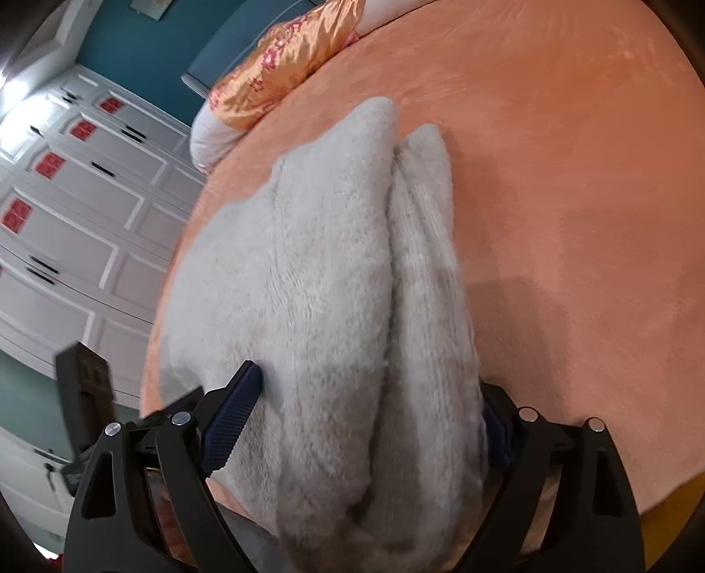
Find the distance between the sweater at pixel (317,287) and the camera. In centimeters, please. The sweater at pixel (317,287) sits about 11 cm away.
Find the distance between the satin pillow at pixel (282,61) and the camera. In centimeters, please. The satin pillow at pixel (282,61) sits about 65 cm away.
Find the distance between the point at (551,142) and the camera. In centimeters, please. The point at (551,142) sits about 11 cm away.
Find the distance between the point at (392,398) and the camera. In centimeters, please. The point at (392,398) sits about 9 cm away.
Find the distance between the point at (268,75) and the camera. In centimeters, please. The point at (268,75) sits about 70 cm away.
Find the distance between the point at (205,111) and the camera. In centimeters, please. The point at (205,111) sits about 83 cm away.
